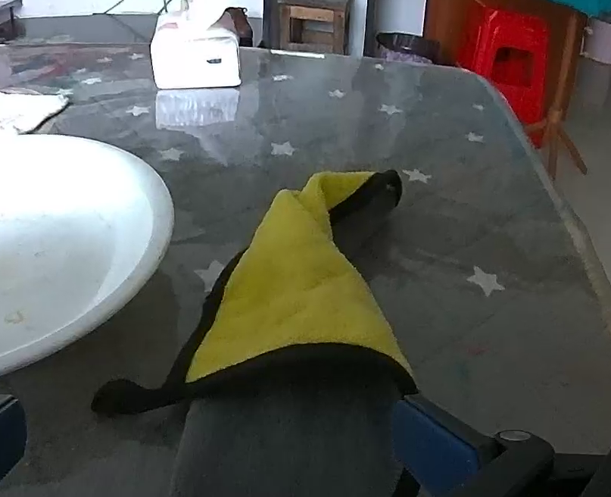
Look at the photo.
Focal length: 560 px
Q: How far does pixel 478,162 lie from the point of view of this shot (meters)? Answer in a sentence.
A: From the viewpoint of this photo, pixel 478,162 is 0.464m away.
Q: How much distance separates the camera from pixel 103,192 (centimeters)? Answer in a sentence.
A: The distance from the camera to pixel 103,192 is 32.5cm.
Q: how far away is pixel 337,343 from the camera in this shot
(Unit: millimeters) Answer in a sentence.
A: From the viewpoint of this photo, pixel 337,343 is 199mm away.
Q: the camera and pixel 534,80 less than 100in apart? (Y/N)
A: Y.
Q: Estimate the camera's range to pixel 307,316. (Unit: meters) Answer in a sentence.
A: Pixel 307,316 lies at roughly 0.213m from the camera.
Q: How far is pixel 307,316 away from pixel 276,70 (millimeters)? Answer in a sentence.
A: The distance separating pixel 307,316 and pixel 276,70 is roughly 462mm.
